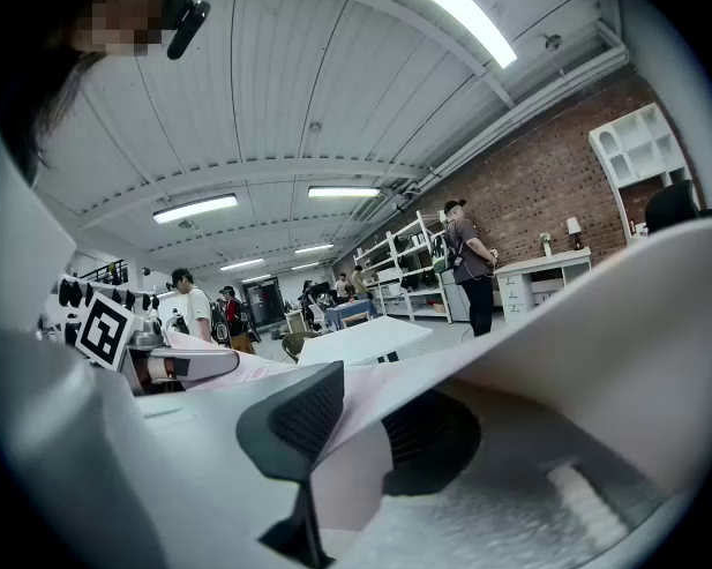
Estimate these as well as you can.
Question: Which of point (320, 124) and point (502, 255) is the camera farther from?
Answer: point (502, 255)

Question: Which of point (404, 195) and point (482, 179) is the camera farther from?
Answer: point (404, 195)

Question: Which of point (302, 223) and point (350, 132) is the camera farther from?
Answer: point (302, 223)

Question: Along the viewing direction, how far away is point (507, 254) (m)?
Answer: 2.11m

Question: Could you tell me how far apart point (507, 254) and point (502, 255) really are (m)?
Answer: 0.08m

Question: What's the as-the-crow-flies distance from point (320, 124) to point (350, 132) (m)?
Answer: 0.41m

